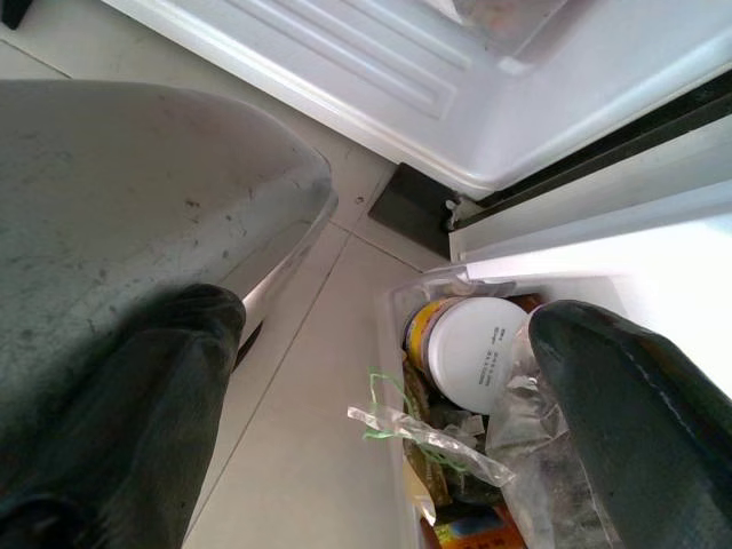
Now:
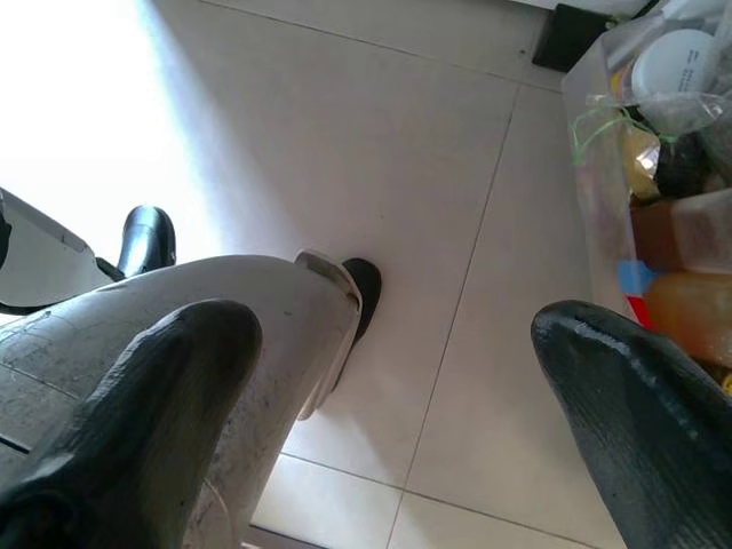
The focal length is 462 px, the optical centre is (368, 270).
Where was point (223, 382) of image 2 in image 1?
on the gripper
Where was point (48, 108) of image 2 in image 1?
out of view
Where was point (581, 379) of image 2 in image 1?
on the gripper
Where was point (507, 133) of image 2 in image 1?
[327, 286]
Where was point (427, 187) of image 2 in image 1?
hidden
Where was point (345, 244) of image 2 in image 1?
hidden
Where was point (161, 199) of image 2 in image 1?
out of view
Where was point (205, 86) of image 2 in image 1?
out of view
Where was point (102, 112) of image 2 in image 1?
out of view
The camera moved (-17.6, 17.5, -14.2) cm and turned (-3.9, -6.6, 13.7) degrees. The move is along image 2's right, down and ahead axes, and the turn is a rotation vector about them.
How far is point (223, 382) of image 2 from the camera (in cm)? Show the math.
In image 1: it moves with the camera, so can't triangulate
Estimated depth ≈ 8.8 cm
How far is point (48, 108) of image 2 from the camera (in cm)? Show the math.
In image 1: out of view, so can't triangulate
Estimated depth ≈ 65.7 cm
